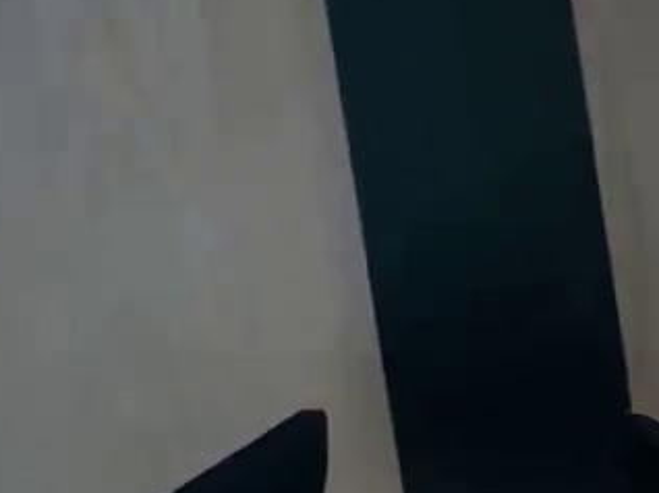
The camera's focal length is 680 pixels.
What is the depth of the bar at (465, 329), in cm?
14.8
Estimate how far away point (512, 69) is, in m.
0.144
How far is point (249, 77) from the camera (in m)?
0.154
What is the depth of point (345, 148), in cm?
15.1
